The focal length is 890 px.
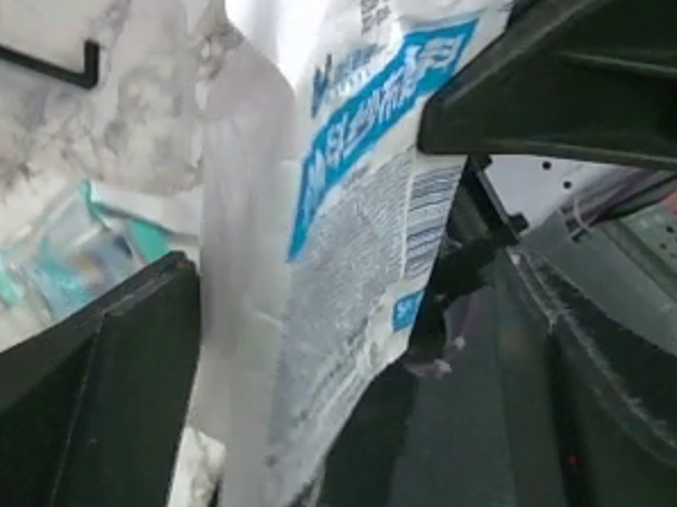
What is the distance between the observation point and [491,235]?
1.838 ft

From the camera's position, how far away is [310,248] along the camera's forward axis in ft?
0.479

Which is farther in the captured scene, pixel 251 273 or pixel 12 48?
pixel 12 48

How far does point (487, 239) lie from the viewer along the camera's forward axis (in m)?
0.562

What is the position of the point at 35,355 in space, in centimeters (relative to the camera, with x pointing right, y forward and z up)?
(-3.3, 10.1, -1.1)

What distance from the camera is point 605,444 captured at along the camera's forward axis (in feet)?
0.262

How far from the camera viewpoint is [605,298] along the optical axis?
0.932 m

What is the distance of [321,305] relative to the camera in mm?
160

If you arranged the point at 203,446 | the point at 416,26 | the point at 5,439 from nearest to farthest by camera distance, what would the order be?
the point at 5,439
the point at 416,26
the point at 203,446

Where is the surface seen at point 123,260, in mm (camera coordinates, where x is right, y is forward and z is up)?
(-126, 539, -3)

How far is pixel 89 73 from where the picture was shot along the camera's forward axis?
0.546 metres

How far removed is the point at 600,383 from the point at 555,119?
0.121 metres

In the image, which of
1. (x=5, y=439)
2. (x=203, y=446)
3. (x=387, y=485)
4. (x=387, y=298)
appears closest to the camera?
(x=5, y=439)

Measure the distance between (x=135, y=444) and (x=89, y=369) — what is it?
0.020 m

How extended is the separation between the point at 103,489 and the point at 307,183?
54mm

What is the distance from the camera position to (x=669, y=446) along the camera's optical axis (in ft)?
0.224

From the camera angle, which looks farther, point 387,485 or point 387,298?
point 387,485

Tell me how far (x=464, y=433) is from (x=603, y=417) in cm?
62.7

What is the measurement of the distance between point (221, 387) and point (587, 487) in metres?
0.081

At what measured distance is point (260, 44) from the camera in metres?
0.123

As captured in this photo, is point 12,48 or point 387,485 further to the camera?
point 387,485

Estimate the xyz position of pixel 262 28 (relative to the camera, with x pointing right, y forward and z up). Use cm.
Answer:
(-1.1, 12.4, 3.2)
